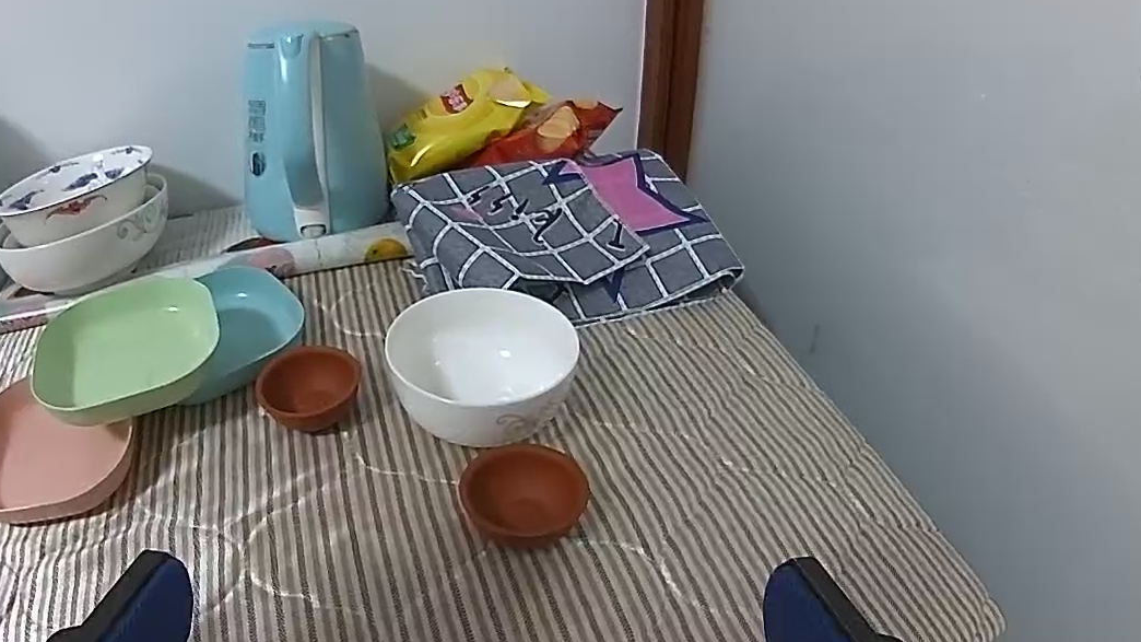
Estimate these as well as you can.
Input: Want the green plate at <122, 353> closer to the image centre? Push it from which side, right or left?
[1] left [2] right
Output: 1
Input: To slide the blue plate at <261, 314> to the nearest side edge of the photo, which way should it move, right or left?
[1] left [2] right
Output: 1
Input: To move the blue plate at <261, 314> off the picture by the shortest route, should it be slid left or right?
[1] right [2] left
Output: 2
